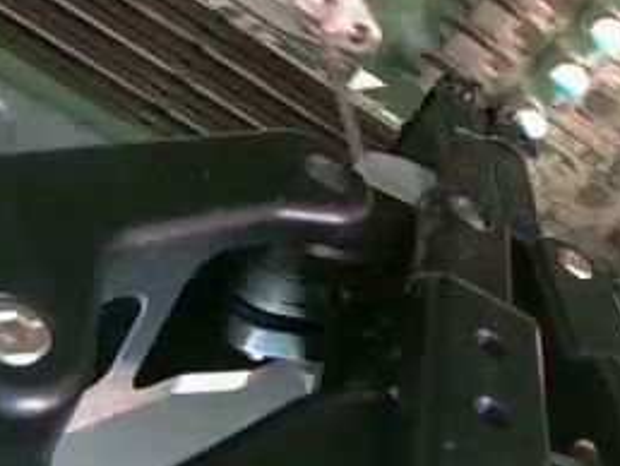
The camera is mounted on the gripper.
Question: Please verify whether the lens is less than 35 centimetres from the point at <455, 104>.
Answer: Yes

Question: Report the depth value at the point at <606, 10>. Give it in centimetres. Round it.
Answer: 21

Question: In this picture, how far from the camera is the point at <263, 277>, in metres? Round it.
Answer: 0.11

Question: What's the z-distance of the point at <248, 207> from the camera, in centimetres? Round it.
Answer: 10

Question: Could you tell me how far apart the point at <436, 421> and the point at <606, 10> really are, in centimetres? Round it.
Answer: 16

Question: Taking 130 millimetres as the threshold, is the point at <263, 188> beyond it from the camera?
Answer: No

